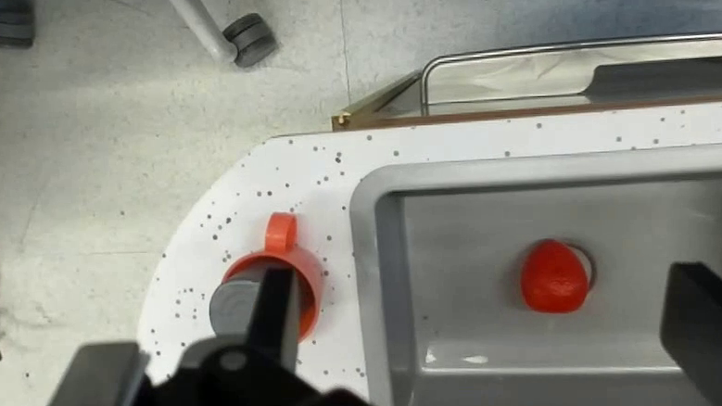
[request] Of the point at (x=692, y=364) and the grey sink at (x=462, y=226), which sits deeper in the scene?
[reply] the grey sink at (x=462, y=226)
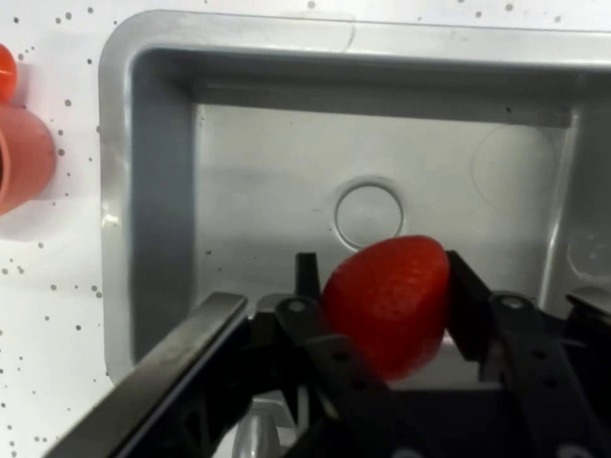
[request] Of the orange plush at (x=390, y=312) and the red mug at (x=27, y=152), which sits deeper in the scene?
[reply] the red mug
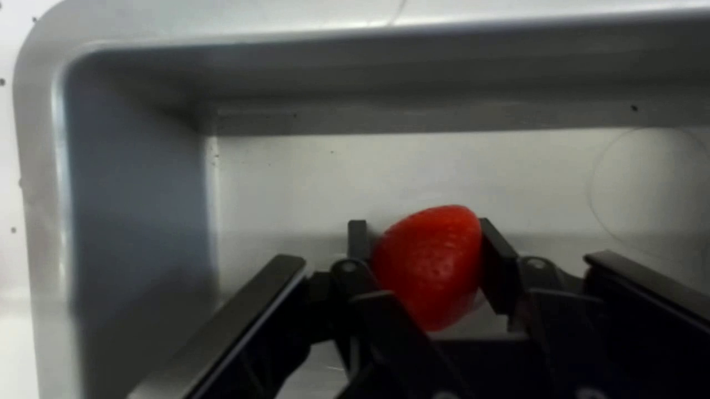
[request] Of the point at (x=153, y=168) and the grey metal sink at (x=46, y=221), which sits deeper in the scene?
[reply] the point at (x=153, y=168)
